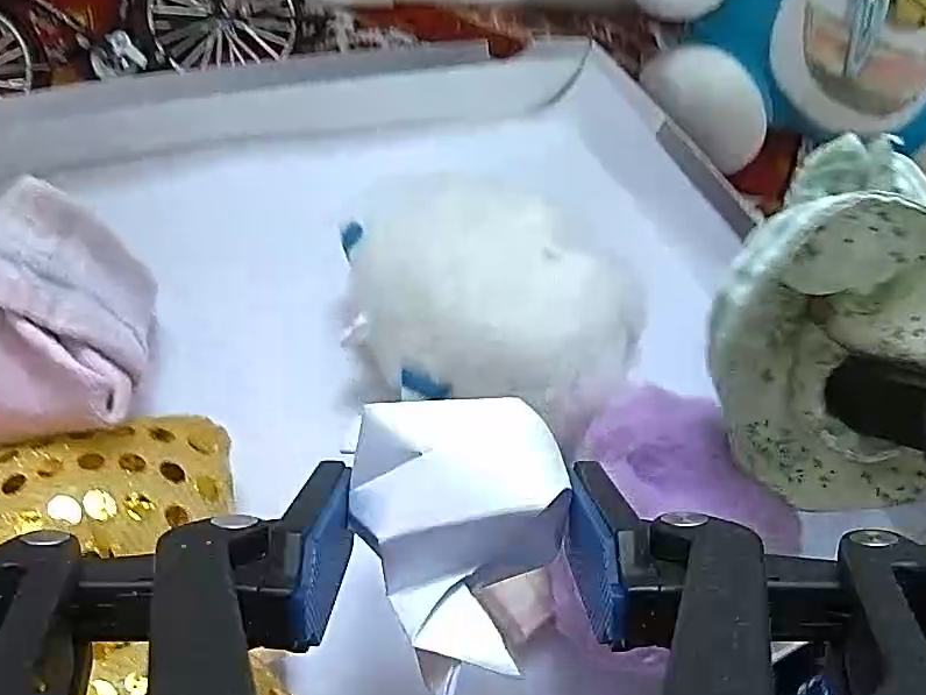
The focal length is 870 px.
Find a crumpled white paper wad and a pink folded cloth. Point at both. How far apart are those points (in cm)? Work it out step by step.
Crumpled white paper wad: pixel (460, 483), depth ~ 13.7 cm
Pink folded cloth: pixel (41, 320), depth ~ 16.8 cm
Offset in the image plane ~ 9.1 cm
Depth offset = 16.8 - 13.7 = 3.1 cm
Total distance = sqrt(offset in the image plane**2 + depth offset**2) = sqrt(9.1**2 + 3.1**2) = 9.6 cm
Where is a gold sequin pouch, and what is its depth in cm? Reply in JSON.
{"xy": [64, 489], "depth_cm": 15.8}
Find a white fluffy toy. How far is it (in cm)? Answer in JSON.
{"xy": [494, 297], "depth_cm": 21.9}
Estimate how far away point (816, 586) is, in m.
0.09
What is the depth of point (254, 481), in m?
0.21
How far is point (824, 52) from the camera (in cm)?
33.1
